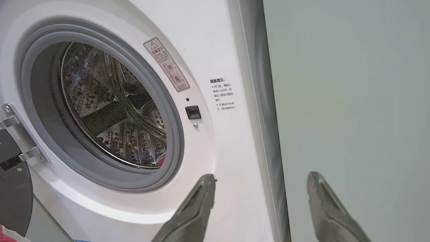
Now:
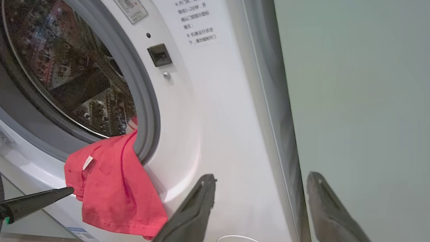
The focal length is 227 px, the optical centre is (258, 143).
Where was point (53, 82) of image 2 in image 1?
[81, 112]
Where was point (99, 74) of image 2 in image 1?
[118, 107]
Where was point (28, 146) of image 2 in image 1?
[60, 166]
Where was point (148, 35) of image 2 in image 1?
[187, 99]
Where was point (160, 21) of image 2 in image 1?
[198, 92]
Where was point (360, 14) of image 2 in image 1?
[325, 102]
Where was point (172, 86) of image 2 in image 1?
[198, 132]
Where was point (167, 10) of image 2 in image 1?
[205, 88]
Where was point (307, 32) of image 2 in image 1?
[294, 109]
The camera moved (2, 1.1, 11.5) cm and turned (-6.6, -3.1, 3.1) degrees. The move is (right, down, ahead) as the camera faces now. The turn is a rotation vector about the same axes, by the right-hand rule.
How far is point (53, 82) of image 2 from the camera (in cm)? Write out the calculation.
Same point in image 1: (81, 112)
Lens distortion: too large to triangulate
Depth ≈ 51.5 cm
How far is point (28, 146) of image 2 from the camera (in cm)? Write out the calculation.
Same point in image 1: (60, 166)
Lens distortion: too large to triangulate
Depth ≈ 41.1 cm
